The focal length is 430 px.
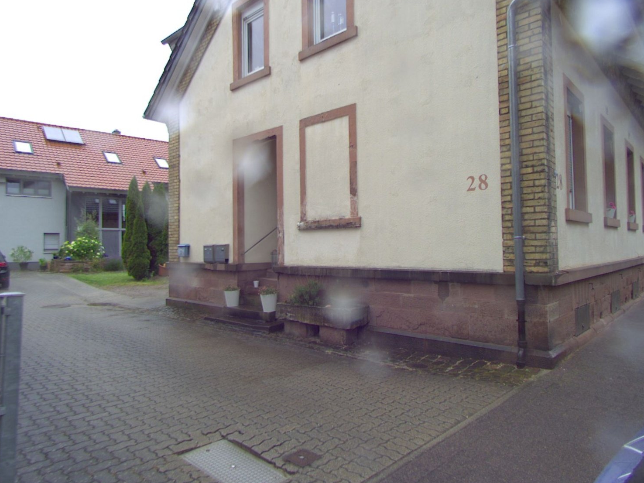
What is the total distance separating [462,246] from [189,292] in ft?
23.6

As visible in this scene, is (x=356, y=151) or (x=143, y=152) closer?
(x=356, y=151)

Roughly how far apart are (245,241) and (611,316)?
7.13 meters

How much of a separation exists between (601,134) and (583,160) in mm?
1434

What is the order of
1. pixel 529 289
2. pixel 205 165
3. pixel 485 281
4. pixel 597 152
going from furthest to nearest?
pixel 205 165, pixel 597 152, pixel 485 281, pixel 529 289

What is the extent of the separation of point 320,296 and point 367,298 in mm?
809

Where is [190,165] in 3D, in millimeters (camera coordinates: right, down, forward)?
(-3406, -1891, 10929)

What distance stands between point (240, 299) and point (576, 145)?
6875mm

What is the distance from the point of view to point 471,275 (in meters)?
6.09

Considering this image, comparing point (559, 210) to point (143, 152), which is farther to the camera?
point (143, 152)

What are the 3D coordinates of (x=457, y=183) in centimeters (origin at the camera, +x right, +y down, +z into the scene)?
(192, -80, 631)

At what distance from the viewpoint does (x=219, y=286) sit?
10020 millimetres

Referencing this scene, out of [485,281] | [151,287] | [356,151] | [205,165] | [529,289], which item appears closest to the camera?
[529,289]

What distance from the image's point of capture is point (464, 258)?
6.26 metres

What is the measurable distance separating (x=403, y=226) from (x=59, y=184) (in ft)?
86.3

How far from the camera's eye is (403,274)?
6.73m

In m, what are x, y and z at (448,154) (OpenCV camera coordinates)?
(1.83, -1.22, 6.41)

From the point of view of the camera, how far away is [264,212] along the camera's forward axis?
10.2 meters

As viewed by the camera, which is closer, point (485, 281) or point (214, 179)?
point (485, 281)

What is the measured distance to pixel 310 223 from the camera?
808 cm

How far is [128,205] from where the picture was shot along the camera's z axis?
1819cm

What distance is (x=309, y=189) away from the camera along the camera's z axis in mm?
8199

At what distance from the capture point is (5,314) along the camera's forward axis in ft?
31.3
